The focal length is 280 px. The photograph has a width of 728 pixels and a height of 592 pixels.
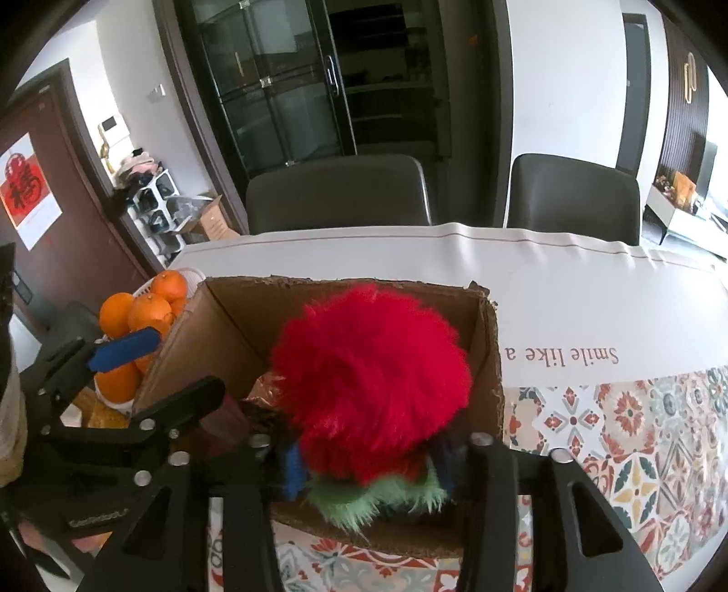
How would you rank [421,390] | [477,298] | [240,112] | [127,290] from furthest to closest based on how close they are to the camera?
[127,290], [240,112], [477,298], [421,390]

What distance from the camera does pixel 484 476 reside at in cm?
6.0

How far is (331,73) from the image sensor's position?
2.949 ft

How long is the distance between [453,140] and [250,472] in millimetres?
1535

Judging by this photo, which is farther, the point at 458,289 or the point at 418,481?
the point at 458,289

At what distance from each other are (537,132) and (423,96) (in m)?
0.624

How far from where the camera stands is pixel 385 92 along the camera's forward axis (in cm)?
137.7

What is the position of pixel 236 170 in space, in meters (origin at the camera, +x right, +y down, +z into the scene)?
(-0.773, -0.835, 1.362)

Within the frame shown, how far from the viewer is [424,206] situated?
0.462 metres

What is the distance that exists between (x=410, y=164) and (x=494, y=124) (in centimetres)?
93.5

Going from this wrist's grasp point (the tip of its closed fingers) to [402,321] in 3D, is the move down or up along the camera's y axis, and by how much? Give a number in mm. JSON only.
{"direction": "up", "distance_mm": 34}

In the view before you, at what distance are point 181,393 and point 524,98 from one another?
4.400ft

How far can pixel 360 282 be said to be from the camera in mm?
185

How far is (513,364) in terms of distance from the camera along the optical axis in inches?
11.26

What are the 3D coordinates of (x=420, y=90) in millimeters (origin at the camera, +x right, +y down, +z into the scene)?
(276, -1183, 1127)

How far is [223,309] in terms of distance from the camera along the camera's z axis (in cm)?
24.5

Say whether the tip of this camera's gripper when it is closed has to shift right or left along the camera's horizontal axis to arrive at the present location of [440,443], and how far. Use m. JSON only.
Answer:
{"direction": "right", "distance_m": 0.021}

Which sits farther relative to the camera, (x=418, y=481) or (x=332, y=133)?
(x=332, y=133)

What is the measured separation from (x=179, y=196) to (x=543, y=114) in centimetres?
193.1

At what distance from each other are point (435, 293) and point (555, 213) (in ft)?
1.544

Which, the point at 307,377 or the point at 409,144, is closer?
the point at 307,377

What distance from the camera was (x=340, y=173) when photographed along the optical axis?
1.523 ft

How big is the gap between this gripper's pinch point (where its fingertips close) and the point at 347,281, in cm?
8.4

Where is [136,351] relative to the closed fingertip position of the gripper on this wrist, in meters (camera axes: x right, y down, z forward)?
(-0.158, -0.011, 0.012)

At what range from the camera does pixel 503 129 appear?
2.957 feet

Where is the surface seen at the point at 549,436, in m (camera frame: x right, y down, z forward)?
(0.187, 0.127, 0.225)

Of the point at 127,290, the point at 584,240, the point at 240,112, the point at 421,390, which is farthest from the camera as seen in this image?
the point at 127,290
